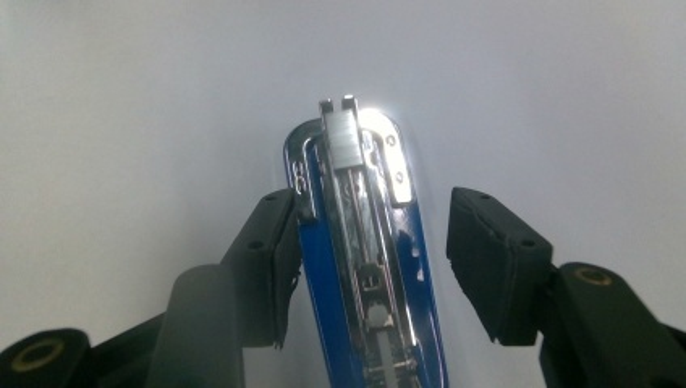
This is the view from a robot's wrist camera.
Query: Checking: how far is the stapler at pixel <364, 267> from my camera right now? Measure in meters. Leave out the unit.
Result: 0.137
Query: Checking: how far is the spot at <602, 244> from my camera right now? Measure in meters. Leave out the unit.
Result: 0.166
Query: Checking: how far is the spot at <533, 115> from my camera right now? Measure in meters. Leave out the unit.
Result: 0.180
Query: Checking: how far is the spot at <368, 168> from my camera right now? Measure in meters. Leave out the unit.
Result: 0.147
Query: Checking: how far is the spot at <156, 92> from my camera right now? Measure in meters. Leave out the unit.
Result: 0.186
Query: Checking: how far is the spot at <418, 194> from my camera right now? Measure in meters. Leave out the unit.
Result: 0.173
